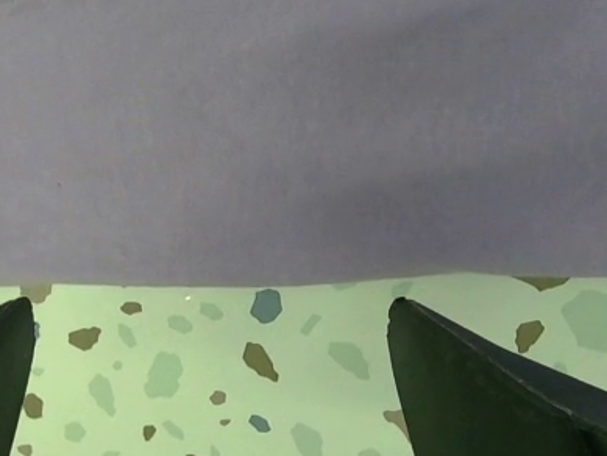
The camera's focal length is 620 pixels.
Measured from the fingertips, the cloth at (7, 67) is 15 cm away.
